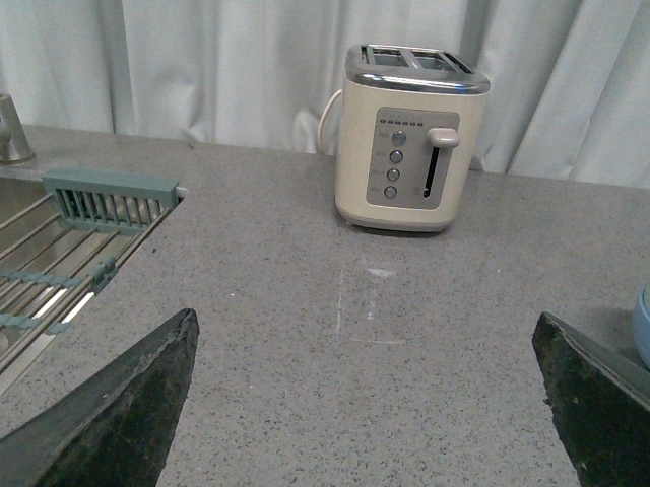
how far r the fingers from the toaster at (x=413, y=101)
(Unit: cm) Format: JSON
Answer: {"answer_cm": 35.1}
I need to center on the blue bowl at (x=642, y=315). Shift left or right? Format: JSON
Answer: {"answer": "right"}
